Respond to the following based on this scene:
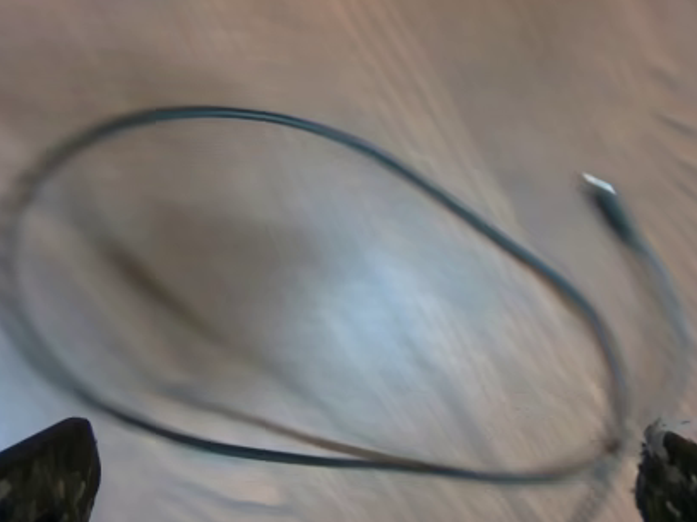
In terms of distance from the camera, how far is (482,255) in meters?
0.26

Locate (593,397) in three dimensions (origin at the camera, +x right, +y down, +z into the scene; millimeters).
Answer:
(128, 71, 283)

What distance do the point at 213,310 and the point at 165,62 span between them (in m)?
0.10

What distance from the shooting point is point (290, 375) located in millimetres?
246

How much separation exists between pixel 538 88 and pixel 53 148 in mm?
216

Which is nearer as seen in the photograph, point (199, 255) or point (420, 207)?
point (199, 255)

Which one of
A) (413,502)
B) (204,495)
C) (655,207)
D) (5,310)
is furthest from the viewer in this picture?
(655,207)

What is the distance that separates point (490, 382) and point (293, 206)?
127mm

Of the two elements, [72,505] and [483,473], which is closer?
[72,505]

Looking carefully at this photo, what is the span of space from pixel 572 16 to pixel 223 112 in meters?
0.18

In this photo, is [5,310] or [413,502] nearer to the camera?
[5,310]

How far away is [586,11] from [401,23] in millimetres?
99

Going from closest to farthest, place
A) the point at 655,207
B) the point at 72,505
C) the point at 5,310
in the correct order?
1. the point at 72,505
2. the point at 5,310
3. the point at 655,207

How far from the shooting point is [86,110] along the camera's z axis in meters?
0.22

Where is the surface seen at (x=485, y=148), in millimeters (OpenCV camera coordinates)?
(65, -54, 262)

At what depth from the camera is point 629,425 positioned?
289 millimetres

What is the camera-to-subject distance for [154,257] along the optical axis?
0.23m

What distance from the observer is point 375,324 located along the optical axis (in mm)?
253

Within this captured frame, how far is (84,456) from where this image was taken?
0.310ft

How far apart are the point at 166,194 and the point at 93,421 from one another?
0.10 meters

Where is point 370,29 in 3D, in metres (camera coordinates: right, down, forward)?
(0.010, -0.103, 0.247)

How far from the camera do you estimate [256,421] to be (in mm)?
243

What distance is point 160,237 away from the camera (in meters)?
0.23
